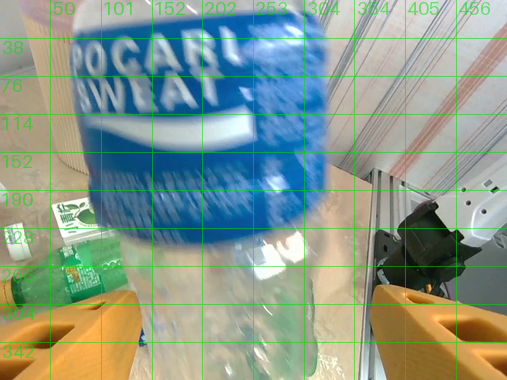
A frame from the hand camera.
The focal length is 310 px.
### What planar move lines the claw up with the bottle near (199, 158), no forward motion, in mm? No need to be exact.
10mm left, then 51mm up.

